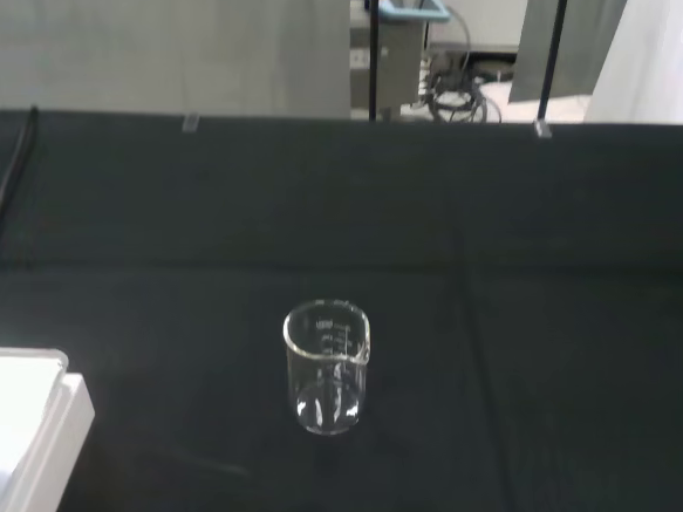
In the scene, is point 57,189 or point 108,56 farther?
point 108,56

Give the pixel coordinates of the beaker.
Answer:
(327, 364)

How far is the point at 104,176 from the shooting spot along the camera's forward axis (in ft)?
2.983

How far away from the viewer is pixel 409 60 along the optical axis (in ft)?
7.022

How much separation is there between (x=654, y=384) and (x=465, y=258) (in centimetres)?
23.1

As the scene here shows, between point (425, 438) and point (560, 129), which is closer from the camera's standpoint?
point (425, 438)

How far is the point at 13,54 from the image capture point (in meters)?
1.567

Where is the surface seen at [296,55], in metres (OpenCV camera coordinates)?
(-0.102, -0.462, 1.656)

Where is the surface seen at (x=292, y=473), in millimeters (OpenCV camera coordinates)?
(-39, 175, 575)

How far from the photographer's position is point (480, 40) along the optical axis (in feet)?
9.202

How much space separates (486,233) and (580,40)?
5.489ft

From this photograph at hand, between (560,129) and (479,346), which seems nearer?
(479,346)

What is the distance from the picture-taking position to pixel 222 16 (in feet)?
5.154

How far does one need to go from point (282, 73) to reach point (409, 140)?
77.6 centimetres

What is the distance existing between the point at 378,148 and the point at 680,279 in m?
0.409

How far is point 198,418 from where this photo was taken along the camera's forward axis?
0.617 metres

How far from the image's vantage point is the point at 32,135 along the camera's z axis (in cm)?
98.8

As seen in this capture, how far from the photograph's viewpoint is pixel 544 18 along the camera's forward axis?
89.96 inches
